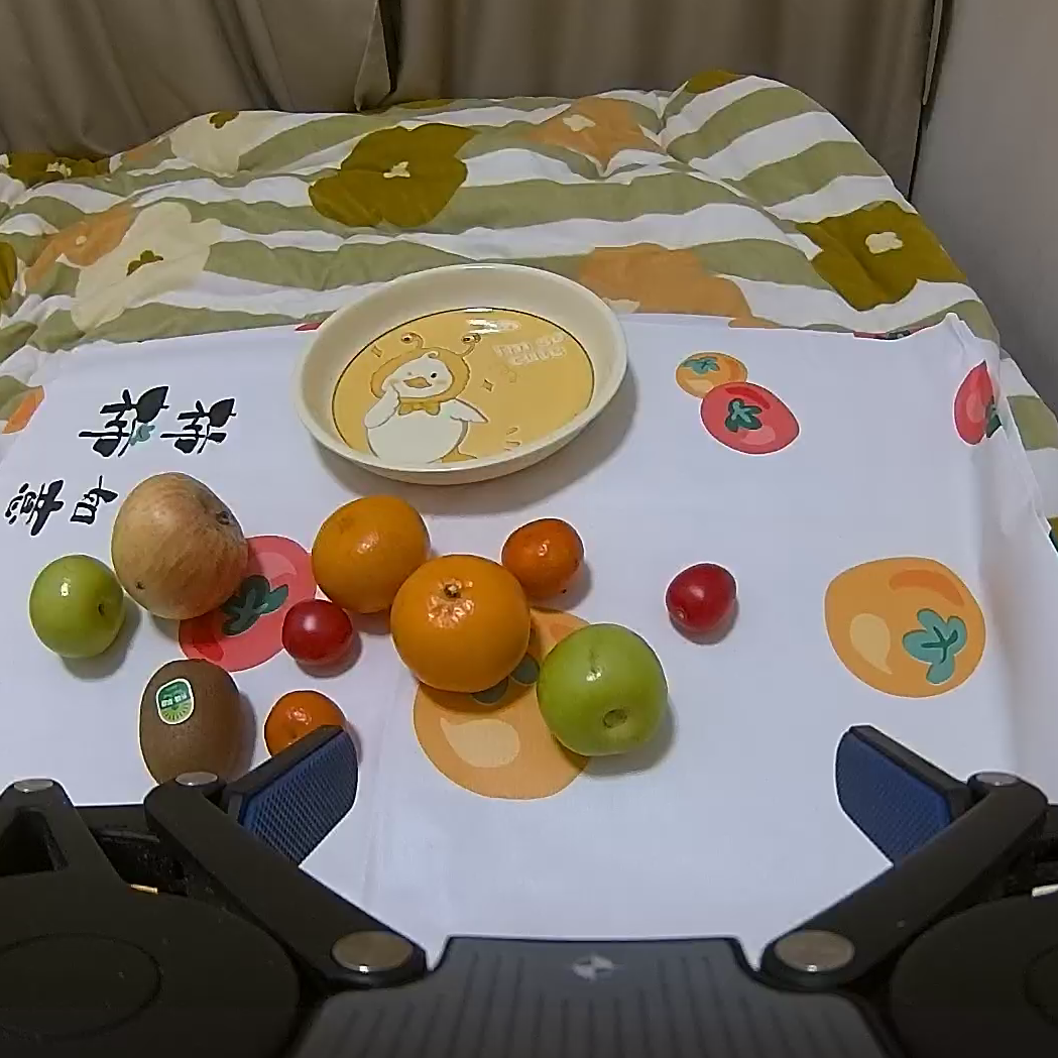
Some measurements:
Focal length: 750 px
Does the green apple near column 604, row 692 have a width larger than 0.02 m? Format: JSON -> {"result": true}
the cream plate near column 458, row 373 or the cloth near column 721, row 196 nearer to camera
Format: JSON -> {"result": "cream plate"}
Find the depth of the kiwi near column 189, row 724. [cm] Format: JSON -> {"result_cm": 28}
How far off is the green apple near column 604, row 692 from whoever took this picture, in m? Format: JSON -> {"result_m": 0.28}
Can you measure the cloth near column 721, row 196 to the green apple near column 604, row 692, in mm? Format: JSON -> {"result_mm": 801}
